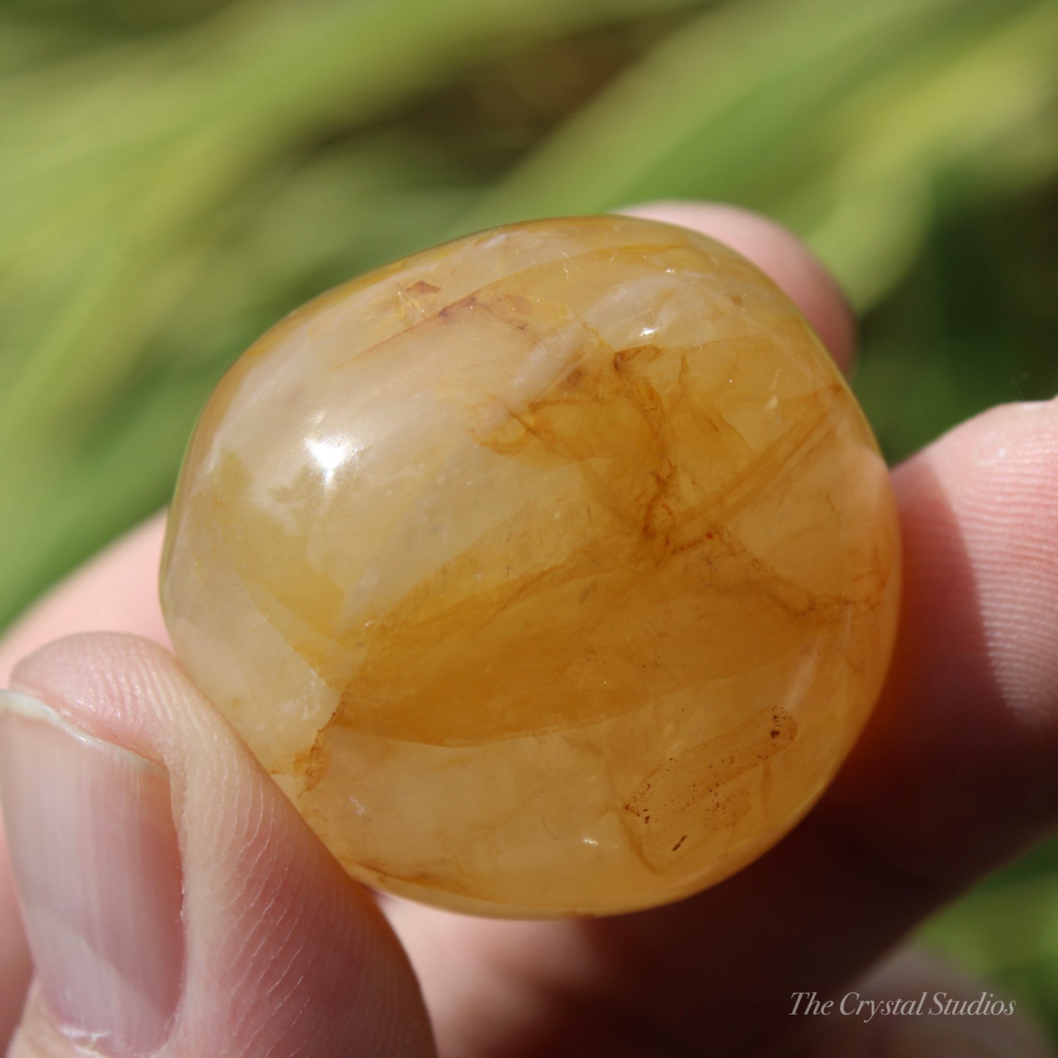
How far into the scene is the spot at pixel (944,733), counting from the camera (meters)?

Looks like 0.090 meters.

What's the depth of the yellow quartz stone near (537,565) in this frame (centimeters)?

7.5 centimeters from the camera.

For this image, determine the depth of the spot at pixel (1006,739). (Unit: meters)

0.090 meters, roughly.

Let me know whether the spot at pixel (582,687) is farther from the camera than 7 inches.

No.

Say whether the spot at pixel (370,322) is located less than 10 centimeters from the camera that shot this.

Yes.

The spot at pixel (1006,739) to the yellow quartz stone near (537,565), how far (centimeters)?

~2.9 centimeters

